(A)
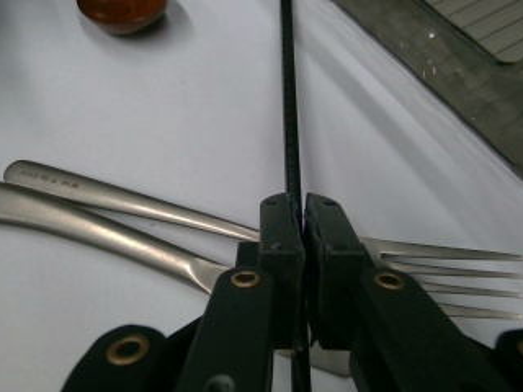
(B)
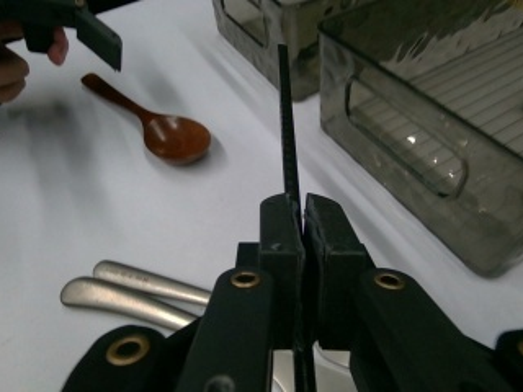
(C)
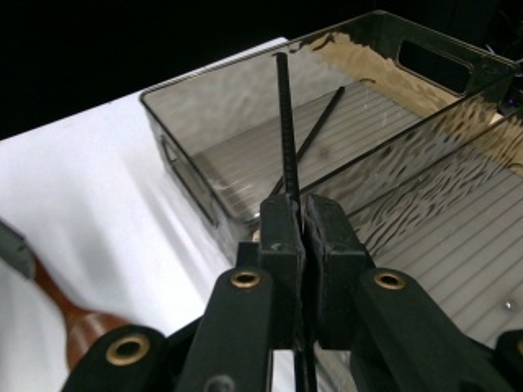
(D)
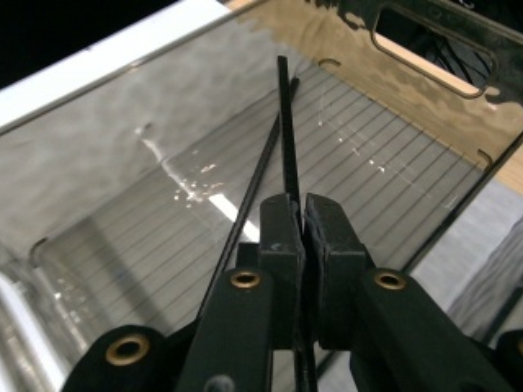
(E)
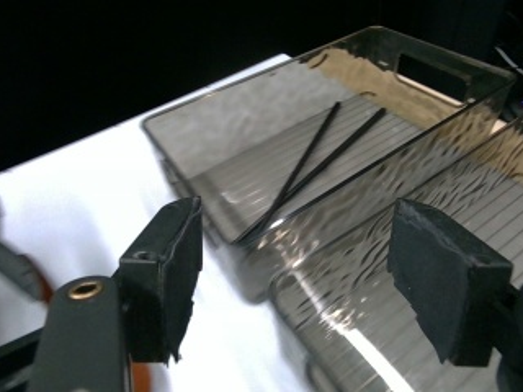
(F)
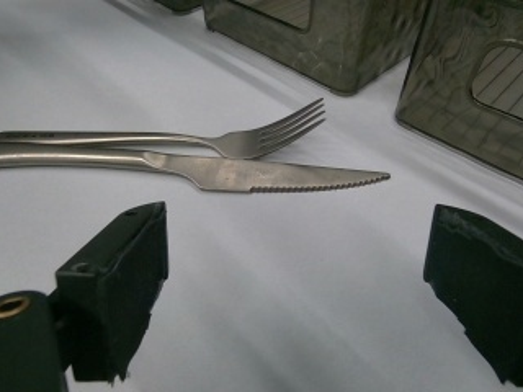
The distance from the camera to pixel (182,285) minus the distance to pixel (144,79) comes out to -10.2 centimeters.
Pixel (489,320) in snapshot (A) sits 11.2 centimeters from the camera.
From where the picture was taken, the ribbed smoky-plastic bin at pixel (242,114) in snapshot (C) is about 34.3 centimeters away.
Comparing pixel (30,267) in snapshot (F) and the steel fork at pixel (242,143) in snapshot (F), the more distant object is the steel fork at pixel (242,143) in snapshot (F).
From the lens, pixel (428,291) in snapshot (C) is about 23.3 centimeters away.
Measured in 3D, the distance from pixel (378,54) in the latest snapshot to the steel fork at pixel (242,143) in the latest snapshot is 10.6 centimeters.
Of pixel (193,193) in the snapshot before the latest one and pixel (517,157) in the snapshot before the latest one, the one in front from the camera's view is pixel (193,193) in the snapshot before the latest one.
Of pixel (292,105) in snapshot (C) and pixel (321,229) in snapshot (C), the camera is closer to pixel (321,229) in snapshot (C).
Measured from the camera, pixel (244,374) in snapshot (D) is 4.7 centimeters away.
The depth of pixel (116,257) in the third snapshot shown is 26.8 centimeters.
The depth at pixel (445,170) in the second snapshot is 16.9 centimeters.
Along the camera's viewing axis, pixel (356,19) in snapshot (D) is 24.7 centimeters out.
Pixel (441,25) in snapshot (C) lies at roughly 115.9 centimeters from the camera.
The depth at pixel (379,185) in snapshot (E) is 23.8 centimeters.
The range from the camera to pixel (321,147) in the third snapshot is 33.2 centimeters.
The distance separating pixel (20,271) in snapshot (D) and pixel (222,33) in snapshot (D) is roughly 16.3 centimeters.
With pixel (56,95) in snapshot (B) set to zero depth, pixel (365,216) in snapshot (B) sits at -12.6 centimeters.
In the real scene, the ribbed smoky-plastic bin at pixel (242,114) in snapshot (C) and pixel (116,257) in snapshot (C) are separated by 17.1 centimeters, point to point.
